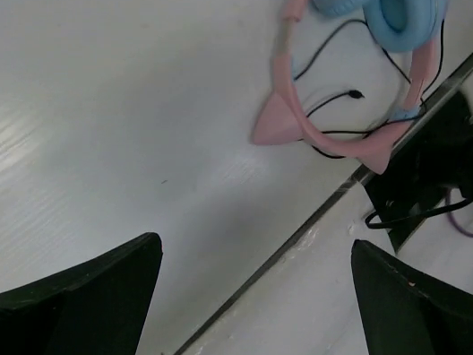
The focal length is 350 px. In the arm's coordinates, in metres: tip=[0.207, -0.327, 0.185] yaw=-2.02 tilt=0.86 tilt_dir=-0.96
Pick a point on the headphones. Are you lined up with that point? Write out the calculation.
Headphones: pixel (405, 15)
Spot straight below the gripper: (161, 196)
Gap right in the picture: about 0.216 m
Gap up in the picture: about 0.165 m
Picture right, in the arm's axes = (cos(yaw), sin(yaw)) = (cos(-2.02), sin(-2.02)) = (-0.434, -0.901)
Picture up, in the arm's axes = (-sin(yaw), cos(yaw)) = (0.901, -0.434)
Move = gap right * picture right + gap up * picture up = 0.216 * (-0.434, -0.901) + 0.165 * (0.901, -0.434) = (0.055, -0.266) m
Target = tip + move = (0.207, -0.327) + (0.055, -0.266) = (0.262, -0.593) m
Length of the move = sqrt(0.055^2 + (-0.266)^2) = 0.272 m
Lined up (within 0.02 m)? 0.272 >= 0.02, so no
